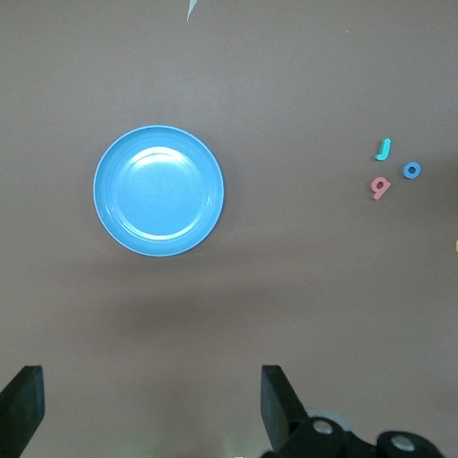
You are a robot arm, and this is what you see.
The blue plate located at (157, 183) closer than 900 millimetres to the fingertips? yes
